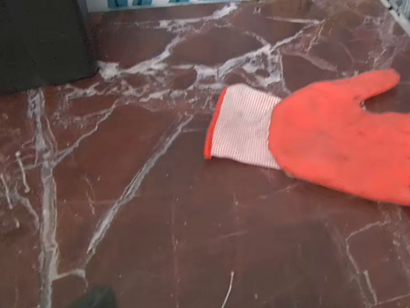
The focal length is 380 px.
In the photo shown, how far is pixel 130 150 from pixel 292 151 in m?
0.121

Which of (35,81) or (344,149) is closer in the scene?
(344,149)

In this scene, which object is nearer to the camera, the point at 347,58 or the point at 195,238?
the point at 195,238

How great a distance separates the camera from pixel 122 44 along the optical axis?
38.8cm

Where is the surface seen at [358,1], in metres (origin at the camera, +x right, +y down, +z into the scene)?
(0.183, -0.171, 0.410)

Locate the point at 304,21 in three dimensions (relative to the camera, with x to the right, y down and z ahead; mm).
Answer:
(108, -135, 392)

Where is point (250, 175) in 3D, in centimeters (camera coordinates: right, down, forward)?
(3.4, 1.4, 27.9)

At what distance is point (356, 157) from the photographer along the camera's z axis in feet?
0.867

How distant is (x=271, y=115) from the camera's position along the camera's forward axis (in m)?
0.301

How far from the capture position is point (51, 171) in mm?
303

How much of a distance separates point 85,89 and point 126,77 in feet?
0.108

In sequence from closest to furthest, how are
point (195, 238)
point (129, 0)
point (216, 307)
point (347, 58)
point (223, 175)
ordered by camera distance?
point (216, 307) → point (195, 238) → point (223, 175) → point (347, 58) → point (129, 0)

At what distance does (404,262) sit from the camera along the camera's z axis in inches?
8.90

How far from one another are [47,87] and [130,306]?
0.651 feet

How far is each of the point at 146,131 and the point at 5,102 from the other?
0.390 feet

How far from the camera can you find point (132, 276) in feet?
0.815

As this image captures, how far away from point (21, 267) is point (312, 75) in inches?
9.70

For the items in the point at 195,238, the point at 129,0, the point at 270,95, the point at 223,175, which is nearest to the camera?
the point at 195,238

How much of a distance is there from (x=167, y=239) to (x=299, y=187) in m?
0.091

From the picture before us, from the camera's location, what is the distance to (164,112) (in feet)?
1.074

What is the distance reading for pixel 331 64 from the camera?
34.6 centimetres

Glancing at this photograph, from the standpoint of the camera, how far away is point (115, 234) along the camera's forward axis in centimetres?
26.6

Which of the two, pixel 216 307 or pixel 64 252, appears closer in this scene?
pixel 216 307
